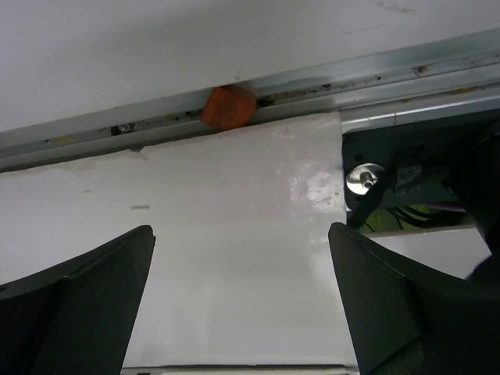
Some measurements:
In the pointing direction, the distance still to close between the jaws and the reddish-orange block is 9.4 cm.
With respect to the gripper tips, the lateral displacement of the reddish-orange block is 0.9 cm to the left.
